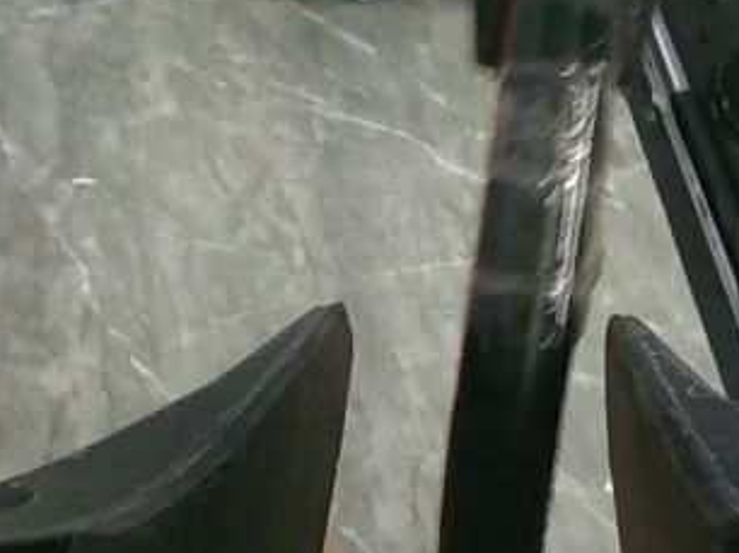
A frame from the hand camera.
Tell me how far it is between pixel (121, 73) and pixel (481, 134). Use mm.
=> 172 mm.
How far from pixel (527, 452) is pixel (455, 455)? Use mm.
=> 11 mm.
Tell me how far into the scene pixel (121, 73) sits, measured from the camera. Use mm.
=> 447 mm.
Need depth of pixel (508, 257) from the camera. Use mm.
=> 135 mm.
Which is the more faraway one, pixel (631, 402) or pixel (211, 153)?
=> Pixel (211, 153).
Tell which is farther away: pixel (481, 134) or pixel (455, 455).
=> Pixel (481, 134).
